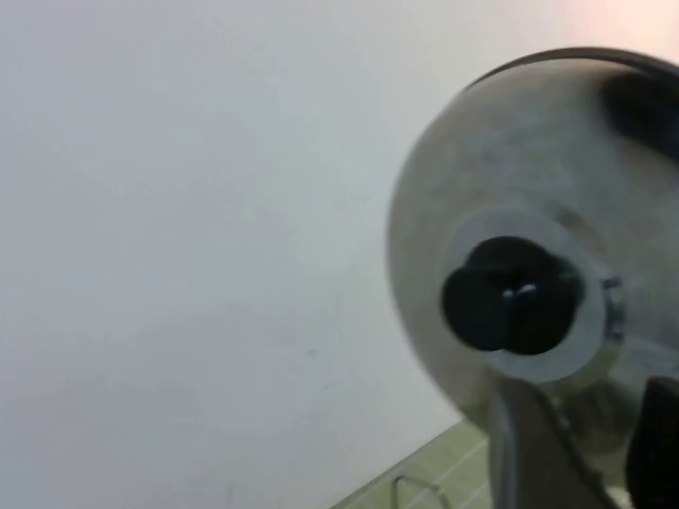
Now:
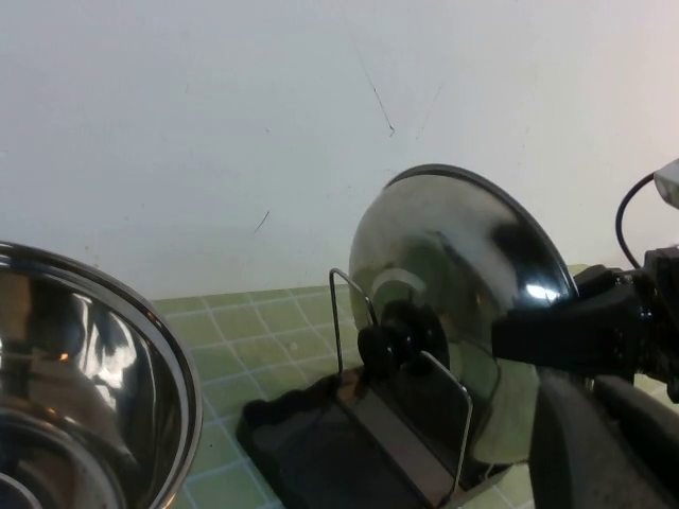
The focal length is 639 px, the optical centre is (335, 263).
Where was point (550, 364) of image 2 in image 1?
out of view
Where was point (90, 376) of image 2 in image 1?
out of view
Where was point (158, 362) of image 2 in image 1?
out of view
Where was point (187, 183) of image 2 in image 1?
out of view
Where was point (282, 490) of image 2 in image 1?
out of view
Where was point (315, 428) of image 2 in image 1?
out of view
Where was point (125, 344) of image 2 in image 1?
out of view
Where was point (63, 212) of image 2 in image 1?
out of view
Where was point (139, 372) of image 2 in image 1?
out of view
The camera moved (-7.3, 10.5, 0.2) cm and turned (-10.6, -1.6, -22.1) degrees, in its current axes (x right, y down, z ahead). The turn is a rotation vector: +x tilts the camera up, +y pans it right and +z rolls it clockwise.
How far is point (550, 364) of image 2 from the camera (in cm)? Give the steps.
Same point in image 1: out of view, so can't triangulate
Depth: about 34.7 cm
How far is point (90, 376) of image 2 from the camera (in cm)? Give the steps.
Same point in image 1: out of view, so can't triangulate
Depth: about 42.3 cm
